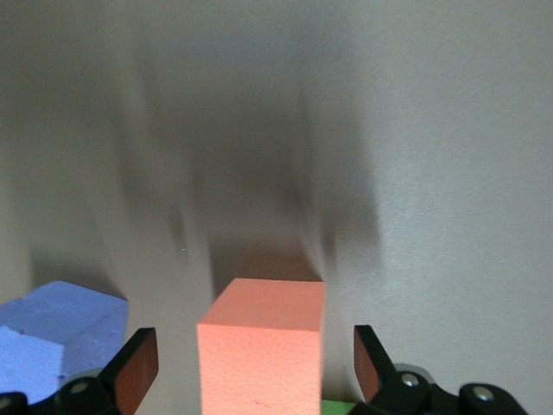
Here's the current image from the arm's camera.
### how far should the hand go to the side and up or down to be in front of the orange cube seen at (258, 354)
0.1 centimetres to the right, 0.9 centimetres down

